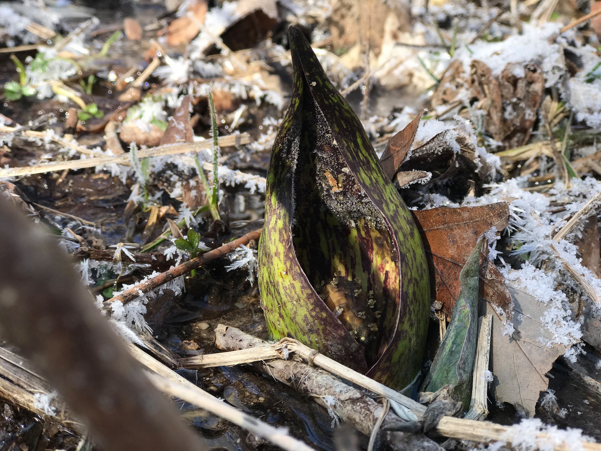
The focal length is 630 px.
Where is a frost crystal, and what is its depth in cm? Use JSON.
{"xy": [243, 261], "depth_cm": 22.2}
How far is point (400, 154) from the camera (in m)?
0.209
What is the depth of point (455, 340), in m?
0.177
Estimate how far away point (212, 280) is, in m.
0.230
